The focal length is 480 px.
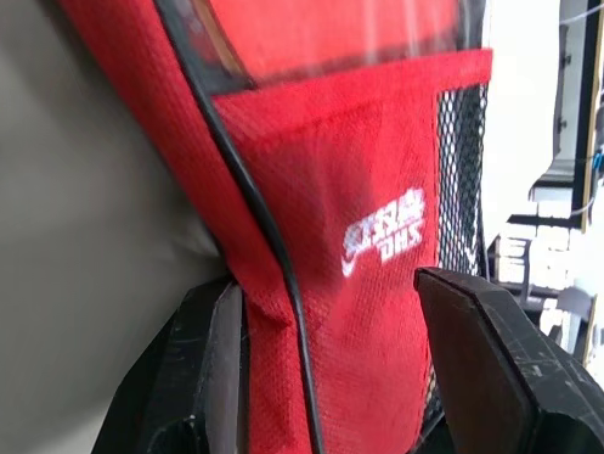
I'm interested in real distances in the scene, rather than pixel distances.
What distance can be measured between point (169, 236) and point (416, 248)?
0.265 feet

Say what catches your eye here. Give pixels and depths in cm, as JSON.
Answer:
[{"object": "red fabric", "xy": [356, 183], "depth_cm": 11.4}]

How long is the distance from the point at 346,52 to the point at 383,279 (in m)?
0.059

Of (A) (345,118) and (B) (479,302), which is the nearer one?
(B) (479,302)

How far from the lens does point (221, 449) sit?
72mm

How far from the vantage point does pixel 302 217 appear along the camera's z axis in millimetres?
99

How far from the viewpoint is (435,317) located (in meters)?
0.096

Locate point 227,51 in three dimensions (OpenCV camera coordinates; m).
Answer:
(-0.013, -0.031, 0.085)

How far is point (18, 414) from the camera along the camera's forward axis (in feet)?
0.251

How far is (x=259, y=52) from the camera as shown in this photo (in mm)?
92

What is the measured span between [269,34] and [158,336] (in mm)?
60

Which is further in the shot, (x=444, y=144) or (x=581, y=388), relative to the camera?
(x=444, y=144)

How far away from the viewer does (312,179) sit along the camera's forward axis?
10.0cm

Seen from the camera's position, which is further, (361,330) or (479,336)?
(361,330)

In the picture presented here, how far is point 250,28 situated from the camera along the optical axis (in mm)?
90

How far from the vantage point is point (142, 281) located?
0.293ft

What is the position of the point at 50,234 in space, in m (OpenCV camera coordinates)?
(-0.041, 0.001, 0.076)

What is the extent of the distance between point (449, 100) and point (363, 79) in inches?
2.17
